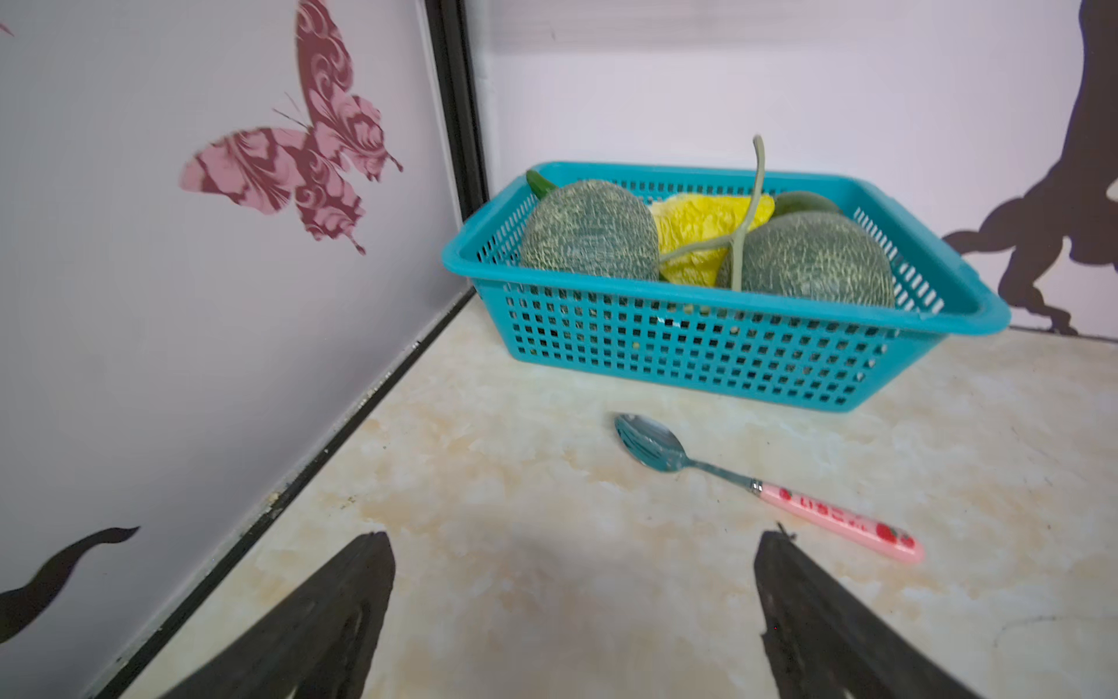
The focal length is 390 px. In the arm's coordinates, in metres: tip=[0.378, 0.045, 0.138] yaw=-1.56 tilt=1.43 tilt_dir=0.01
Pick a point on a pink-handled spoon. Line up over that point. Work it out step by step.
Pink-handled spoon: pixel (650, 440)
Going straight down, the gripper lands: below the picture
Error right in the picture ≈ 0.055 m
Error up in the picture ≈ 0.123 m
Picture right, in the arm's axes = (cos(yaw), sin(yaw)) = (cos(-1.56), sin(-1.56)) = (0.011, -1.000)
Picture up, in the arm's axes = (-sin(yaw), cos(yaw)) = (1.000, 0.011)
Move = error right × picture right + error up × picture up = 0.055 × (0.011, -1.000) + 0.123 × (1.000, 0.011) = (0.124, -0.054) m
Target = tip + move = (0.378, 0.045) + (0.124, -0.054) = (0.502, -0.009) m
Distance to move = √(0.124² + (-0.054)²) = 0.135 m
Already lined up (within 0.02 m)? 0.135 ≥ 0.02, so no
